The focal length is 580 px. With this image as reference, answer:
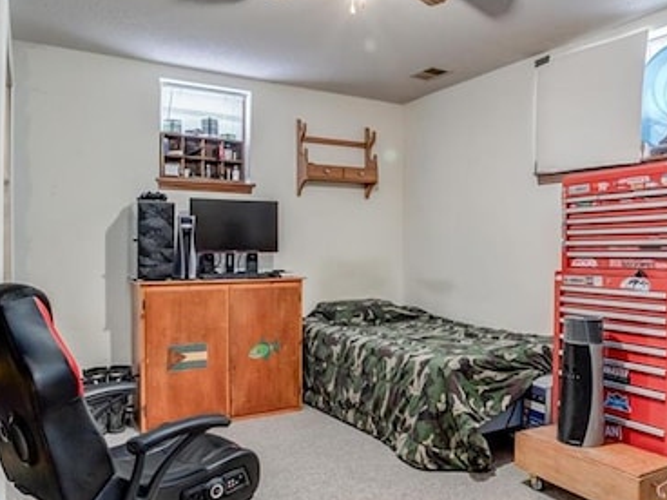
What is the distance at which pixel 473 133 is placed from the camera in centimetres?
456

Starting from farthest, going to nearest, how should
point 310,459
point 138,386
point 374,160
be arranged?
point 374,160, point 138,386, point 310,459

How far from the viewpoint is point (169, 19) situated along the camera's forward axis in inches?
141

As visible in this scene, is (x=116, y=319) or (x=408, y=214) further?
(x=408, y=214)

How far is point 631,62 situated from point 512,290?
171cm

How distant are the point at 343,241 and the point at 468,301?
4.12 feet

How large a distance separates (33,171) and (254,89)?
169 centimetres

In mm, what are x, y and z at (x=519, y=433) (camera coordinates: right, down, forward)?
(929, 919, 2769)

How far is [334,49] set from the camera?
156 inches

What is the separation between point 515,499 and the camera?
103 inches

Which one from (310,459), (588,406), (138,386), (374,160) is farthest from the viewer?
(374,160)

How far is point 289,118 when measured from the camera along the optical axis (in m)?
4.95

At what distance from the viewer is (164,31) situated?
12.5 feet

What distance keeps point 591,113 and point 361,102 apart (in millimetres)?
2276

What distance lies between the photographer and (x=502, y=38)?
3.66 m

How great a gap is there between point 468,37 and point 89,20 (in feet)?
7.49

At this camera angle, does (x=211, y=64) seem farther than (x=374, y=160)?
No

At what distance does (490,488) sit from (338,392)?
1.45m

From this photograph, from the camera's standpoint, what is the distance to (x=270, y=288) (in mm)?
4274

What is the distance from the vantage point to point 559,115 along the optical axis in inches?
147

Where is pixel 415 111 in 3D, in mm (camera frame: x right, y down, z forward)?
(772, -1269, 5283)

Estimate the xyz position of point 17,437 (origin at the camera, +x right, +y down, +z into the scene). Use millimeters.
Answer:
(-955, 577, 1905)

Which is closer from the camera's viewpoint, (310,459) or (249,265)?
(310,459)
